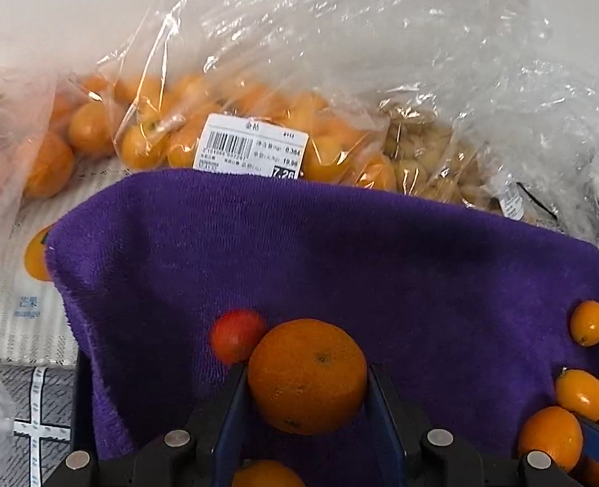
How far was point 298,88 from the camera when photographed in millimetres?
197

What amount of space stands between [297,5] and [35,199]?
0.634ft

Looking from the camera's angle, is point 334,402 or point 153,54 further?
point 153,54

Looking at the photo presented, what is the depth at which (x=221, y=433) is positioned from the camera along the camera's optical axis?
0.242 ft

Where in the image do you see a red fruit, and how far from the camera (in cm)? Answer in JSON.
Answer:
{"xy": [236, 335], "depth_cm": 11.8}

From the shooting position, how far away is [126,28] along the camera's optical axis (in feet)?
0.568

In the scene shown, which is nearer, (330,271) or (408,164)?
(330,271)

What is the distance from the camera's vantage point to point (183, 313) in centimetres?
13.4

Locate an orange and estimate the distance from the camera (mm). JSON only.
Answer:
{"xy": [308, 377], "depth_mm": 97}

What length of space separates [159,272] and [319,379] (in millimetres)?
81

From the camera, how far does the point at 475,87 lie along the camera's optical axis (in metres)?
0.208

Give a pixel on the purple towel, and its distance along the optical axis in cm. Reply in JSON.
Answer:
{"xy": [369, 262], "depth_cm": 16.8}

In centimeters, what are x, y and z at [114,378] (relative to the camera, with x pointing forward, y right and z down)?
(8.8, -5.7, 4.0)

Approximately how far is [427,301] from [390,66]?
6.08 inches

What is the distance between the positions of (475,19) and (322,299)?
0.762 ft

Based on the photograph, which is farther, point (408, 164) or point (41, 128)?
point (408, 164)

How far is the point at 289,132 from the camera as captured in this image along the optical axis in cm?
17.3

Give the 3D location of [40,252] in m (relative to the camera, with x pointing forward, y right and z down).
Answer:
(0.143, -0.137, 0.000)

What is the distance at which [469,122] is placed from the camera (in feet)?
0.687

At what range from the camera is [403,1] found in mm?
177
